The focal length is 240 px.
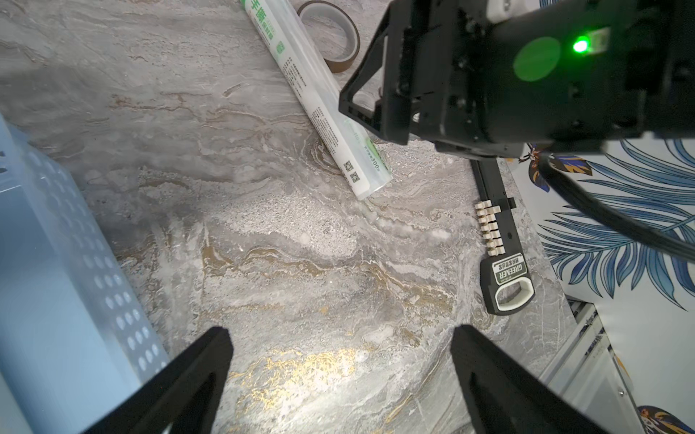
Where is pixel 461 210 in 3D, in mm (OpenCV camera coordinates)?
(181, 9, 368)

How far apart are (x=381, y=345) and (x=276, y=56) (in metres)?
0.328

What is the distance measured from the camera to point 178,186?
0.234 meters

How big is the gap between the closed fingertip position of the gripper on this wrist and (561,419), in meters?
0.064

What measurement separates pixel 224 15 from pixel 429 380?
0.475 metres

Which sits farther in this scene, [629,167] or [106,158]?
[629,167]

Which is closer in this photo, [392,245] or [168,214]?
[168,214]

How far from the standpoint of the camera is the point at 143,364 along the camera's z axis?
0.153 meters

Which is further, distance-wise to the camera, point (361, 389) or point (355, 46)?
point (355, 46)

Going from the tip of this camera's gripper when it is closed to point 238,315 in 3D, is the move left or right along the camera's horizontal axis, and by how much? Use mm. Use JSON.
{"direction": "left", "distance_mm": 99}

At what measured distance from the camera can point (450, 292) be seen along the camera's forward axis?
330 millimetres

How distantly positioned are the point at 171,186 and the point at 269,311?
0.147m

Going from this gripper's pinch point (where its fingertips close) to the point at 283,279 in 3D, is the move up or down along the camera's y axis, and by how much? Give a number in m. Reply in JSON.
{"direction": "down", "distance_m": 0.023}

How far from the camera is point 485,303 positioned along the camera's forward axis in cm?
34.8

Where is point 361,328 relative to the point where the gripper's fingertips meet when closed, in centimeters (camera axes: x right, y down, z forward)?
(2.2, 8.1, 17.9)

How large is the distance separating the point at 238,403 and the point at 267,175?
203 mm

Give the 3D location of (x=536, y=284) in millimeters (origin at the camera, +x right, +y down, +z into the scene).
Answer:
(320, 123, 398)

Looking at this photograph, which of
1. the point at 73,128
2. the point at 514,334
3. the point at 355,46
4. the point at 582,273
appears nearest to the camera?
the point at 73,128

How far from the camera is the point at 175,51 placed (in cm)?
25.7

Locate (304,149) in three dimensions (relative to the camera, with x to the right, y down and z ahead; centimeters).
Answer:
(-4.5, -6.2, 29.1)

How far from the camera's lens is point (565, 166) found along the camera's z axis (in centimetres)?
42.8

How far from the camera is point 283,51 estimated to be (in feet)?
0.861

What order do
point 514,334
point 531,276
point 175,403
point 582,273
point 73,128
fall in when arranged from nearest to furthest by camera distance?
point 175,403 → point 73,128 → point 514,334 → point 531,276 → point 582,273

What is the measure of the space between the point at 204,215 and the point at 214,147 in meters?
0.068

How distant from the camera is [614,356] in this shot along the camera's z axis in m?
0.435

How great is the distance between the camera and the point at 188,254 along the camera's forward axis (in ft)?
0.741
